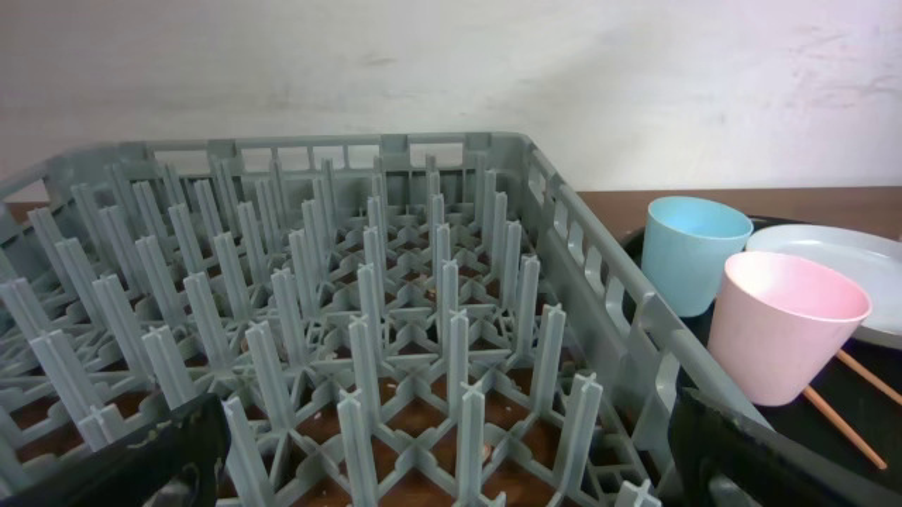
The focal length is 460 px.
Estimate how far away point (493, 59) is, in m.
0.550
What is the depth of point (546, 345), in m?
0.263
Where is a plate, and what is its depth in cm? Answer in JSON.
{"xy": [860, 254], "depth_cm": 46.5}
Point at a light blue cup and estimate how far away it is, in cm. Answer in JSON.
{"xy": [684, 216], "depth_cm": 39.1}
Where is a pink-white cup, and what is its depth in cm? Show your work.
Location: (763, 357)
Edge pixels: (725, 276), (826, 361)
Size in the image = sqrt((826 - 725)**2 + (361 - 276)**2) = 132 px
Actual size ~ 7.7 cm
Depth = focal length * actual size / size in the image = 460 * 7.7 / 132 = 26.8 cm
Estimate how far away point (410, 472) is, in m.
0.256
